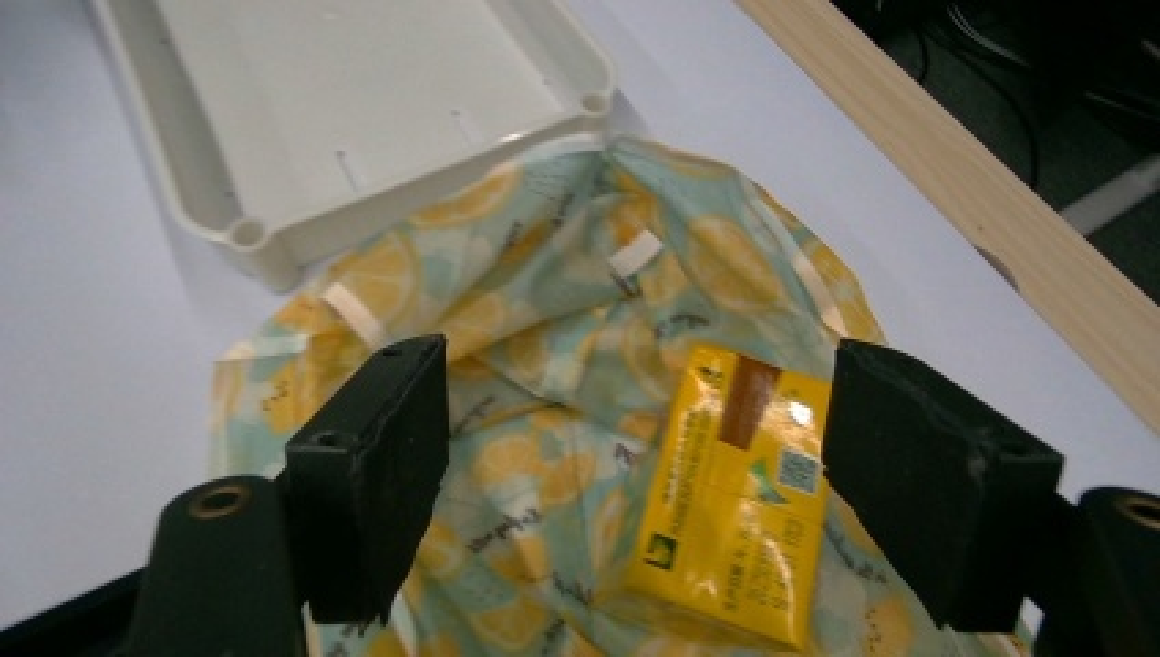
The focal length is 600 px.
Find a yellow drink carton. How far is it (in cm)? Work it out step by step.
Pixel: (715, 573)
Opposite edges: (651, 476), (818, 529)
Span in the image = √((818 - 651)² + (529 - 476)²) = 175 px
Physical span ≈ 4.0 cm
Distance from the camera = focal length × physical span / span in the image = 600 × 4.0 / 175 = 13.7 cm
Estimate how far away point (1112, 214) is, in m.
1.304
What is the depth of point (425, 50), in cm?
34.5
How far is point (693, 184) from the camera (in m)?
0.233
